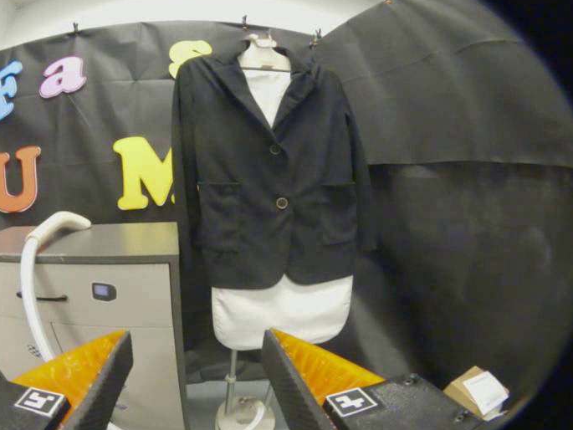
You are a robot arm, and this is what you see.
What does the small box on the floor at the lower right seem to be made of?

It seems to be made of cardboard.

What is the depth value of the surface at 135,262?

37 cm

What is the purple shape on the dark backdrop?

A letter a

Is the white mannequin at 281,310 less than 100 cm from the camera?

yep

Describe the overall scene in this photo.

A dark blazer is displayed on a white mannequin form in front of a black backdrop decorated with colourful letters. A grey cabinet with a white curved object on top stands to the left. Two orange and black gripper fingers reach in from the bottom of the view.

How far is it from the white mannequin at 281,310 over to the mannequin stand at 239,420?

75 cm

